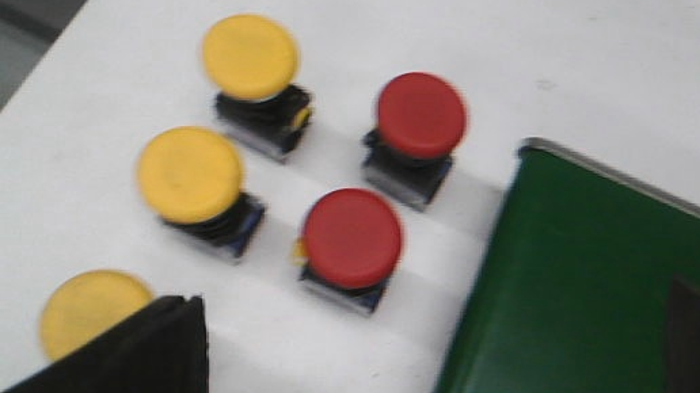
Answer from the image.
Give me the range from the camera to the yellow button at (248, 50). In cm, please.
26.8 cm
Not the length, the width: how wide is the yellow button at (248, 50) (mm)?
38 mm
